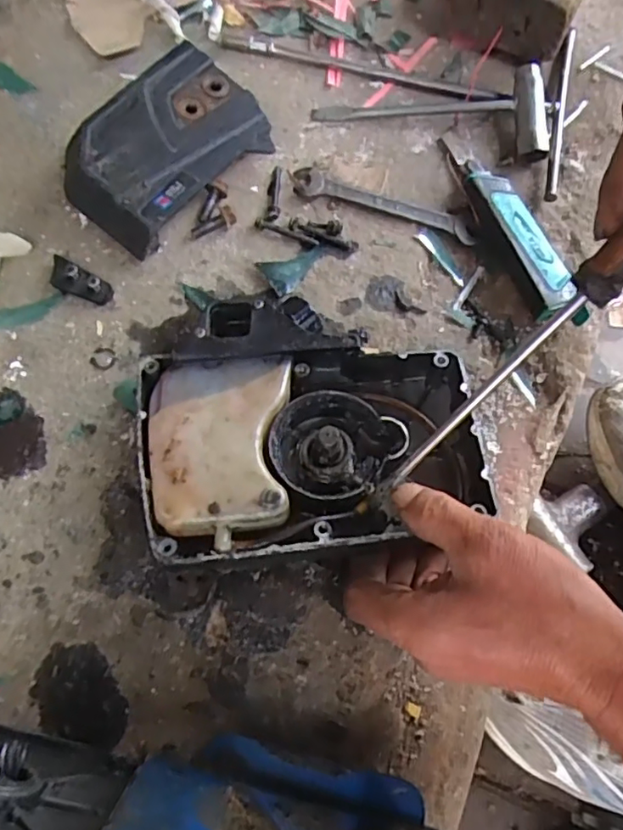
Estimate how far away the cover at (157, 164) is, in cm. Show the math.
Edge pixels: (86, 217), (242, 87)
Actual size across the line of sight: about 14.7 cm
Apparent size = sqrt((242 - 86)^2 + (217 - 87)^2) = 203 px
Focal length: about 580 px
Depth = focal length * actual size / apparent size = 580 * 14.7 / 203 = 42.0 cm
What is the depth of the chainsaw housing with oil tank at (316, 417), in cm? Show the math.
Edge pixels: (136, 450), (482, 450)
Actual size across the line of sight: about 20.2 cm
Apparent size = 482 - 136 = 346 px
Depth = focal length * actual size / apparent size = 580 * 20.2 / 346 = 33.9 cm
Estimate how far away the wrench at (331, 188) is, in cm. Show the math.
Edge pixels: (290, 177), (466, 227)
Actual size across the line of sight: about 13.4 cm
Apparent size = sqrt((466 - 290)^2 + (227 - 177)^2) = 183 px
Depth = focal length * actual size / apparent size = 580 * 13.4 / 183 = 42.5 cm
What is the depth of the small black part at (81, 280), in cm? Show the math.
Edge pixels: (52, 268), (111, 301)
Actual size across the line of sight: about 4.5 cm
Apparent size = sqrt((111 - 52)^2 + (301 - 268)^2) = 68 px
Depth = focal length * actual size / apparent size = 580 * 4.5 / 68 = 38.4 cm
